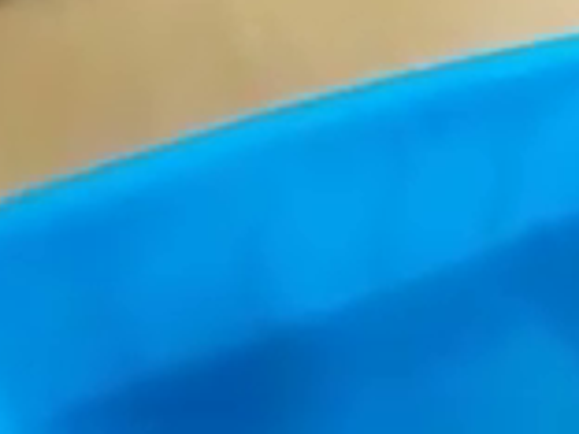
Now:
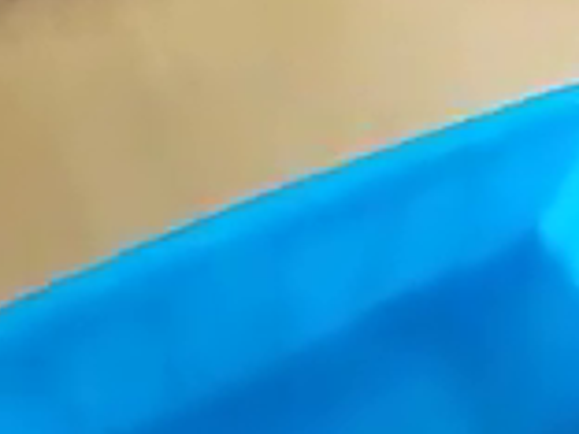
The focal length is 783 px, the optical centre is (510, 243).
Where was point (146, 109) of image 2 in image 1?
[233, 69]
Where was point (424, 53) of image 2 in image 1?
[523, 32]
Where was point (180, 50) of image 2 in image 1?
[271, 12]
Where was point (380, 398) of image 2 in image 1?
[492, 352]
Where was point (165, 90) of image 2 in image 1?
[254, 51]
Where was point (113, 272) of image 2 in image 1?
[176, 151]
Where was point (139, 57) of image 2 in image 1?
[229, 17]
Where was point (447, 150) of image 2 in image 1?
out of view
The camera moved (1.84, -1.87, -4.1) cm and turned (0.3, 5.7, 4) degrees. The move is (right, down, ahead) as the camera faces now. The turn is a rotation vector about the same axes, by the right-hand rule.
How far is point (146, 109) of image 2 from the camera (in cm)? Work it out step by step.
In image 1: (233, 69)
Lens distortion: too large to triangulate
Depth ≈ 121.1 cm
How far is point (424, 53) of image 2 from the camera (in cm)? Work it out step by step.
In image 1: (523, 32)
Lens distortion: too large to triangulate
Depth ≈ 144.0 cm
